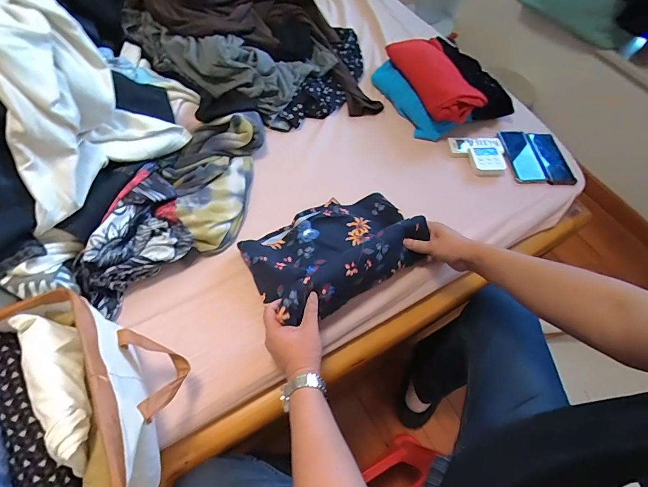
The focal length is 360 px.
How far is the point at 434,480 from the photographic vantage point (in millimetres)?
489

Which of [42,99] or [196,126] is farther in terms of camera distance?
[196,126]

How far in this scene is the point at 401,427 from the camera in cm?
103.4

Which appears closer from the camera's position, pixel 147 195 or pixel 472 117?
pixel 147 195

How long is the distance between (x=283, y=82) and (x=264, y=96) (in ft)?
0.220

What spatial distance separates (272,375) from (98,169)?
18.29 inches

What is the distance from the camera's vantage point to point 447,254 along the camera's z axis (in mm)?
645

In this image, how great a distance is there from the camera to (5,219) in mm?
505

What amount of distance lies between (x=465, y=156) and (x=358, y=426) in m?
0.801

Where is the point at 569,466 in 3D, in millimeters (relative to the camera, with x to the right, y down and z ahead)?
(203, 184, 297)

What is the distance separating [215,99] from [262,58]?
150mm

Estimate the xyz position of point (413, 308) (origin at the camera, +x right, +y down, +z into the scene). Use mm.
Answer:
(177, 128, 711)

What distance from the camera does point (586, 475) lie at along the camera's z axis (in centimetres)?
27.6

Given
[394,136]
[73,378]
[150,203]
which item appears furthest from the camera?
[394,136]

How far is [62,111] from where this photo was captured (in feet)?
1.741

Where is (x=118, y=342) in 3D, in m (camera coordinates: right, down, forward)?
(-0.284, 0.137, 0.496)

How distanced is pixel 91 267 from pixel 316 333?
1.273ft

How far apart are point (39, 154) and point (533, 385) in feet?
2.806

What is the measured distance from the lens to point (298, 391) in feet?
1.603

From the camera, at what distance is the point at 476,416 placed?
24.38 inches

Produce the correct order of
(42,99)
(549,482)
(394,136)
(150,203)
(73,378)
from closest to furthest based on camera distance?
(549,482) < (73,378) < (42,99) < (150,203) < (394,136)

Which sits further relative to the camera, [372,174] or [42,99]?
[372,174]

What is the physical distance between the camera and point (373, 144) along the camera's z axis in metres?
0.920
